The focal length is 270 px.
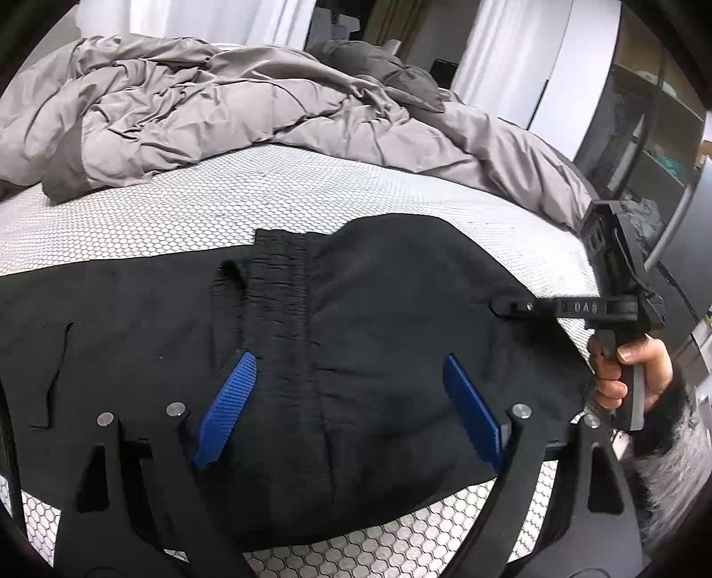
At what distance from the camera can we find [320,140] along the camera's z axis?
0.543 metres

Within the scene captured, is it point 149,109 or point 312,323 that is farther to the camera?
point 149,109

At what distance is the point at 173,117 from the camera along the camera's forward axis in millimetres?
384

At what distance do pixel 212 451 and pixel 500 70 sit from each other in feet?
9.507

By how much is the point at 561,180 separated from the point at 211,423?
935mm

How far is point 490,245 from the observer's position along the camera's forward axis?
412 mm

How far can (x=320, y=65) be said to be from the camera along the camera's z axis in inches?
21.19

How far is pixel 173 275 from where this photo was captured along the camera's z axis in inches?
9.08

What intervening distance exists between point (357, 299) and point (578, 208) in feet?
2.707

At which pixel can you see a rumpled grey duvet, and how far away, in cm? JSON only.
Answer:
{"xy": [232, 102], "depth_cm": 44.7}

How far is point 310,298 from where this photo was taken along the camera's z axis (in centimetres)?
23.3

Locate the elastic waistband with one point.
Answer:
(281, 285)

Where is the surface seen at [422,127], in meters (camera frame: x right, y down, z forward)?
(0.200, -0.417, 0.637)

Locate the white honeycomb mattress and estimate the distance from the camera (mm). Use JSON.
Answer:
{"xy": [178, 209], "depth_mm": 305}

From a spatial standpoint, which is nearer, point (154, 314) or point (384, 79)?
point (154, 314)

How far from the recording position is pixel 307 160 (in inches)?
19.15

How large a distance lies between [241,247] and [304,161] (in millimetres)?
280

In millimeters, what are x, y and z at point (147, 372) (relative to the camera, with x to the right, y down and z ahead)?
(-146, 65, 153)

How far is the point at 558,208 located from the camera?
616 mm

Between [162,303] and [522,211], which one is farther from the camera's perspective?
[522,211]
